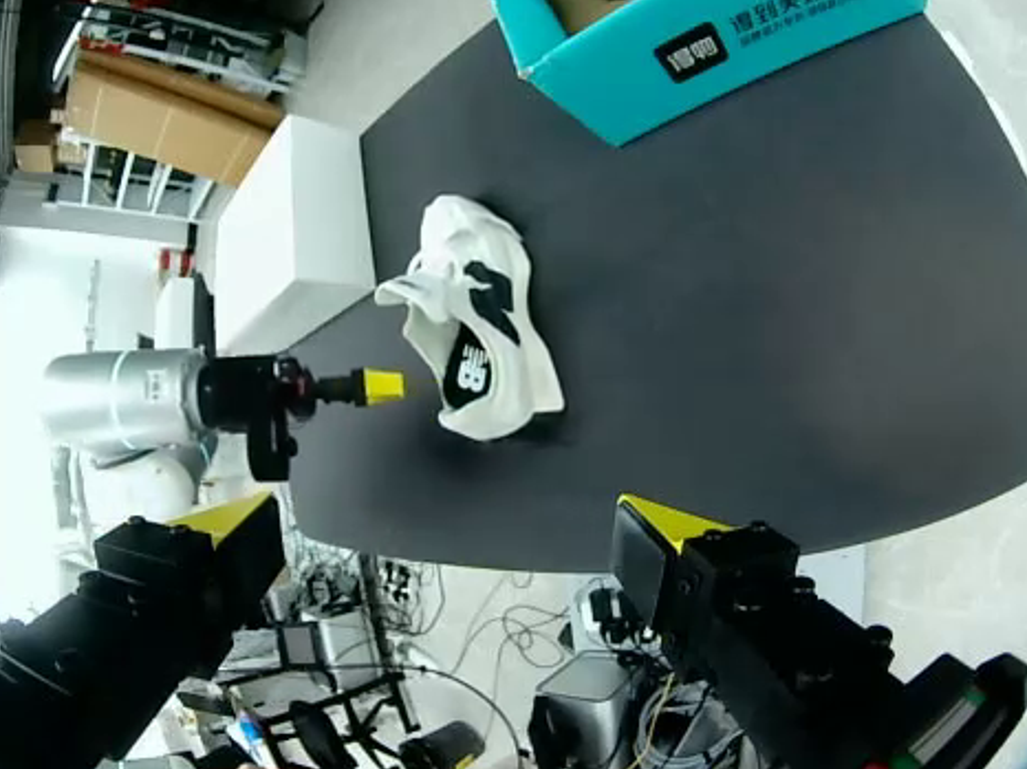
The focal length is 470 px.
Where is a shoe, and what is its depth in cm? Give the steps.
Pixel: (463, 287)
Edges: (411, 345), (527, 290)
Apparent size = √((527 − 411)² + (345 − 290)²) = 128 px
Real size ≈ 13.3 cm
Distance from the camera = focal length × real size ÷ apparent size = 470 × 13.3 ÷ 128 = 48.8 cm
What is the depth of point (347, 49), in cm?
249.8
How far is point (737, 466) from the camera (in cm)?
32.8
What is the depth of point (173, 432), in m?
0.364
